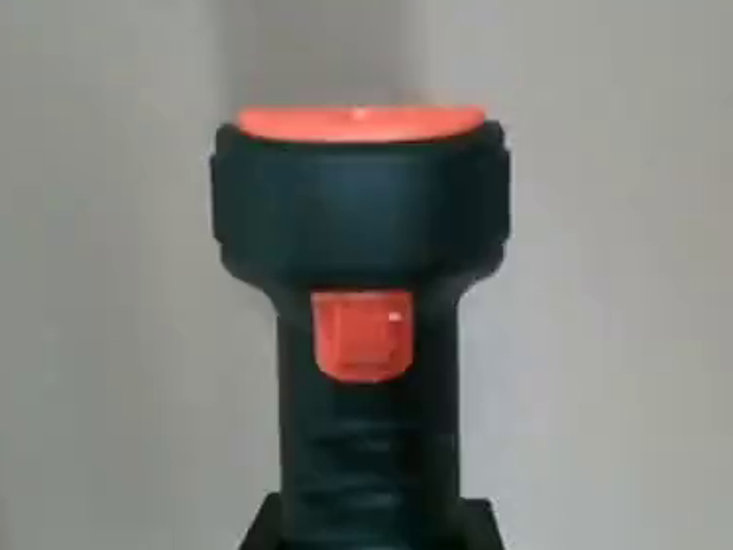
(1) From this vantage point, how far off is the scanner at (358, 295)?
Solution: about 11.0 centimetres
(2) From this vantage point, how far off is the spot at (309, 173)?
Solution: about 10.7 centimetres
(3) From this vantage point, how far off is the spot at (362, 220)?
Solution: about 10.7 centimetres
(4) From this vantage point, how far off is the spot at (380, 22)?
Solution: about 28.1 centimetres
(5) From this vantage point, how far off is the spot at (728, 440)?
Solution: about 34.7 centimetres
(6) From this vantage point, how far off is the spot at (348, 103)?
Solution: about 29.2 centimetres
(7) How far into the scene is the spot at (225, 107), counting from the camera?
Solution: about 29.3 centimetres
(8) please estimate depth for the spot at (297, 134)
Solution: about 10.9 centimetres
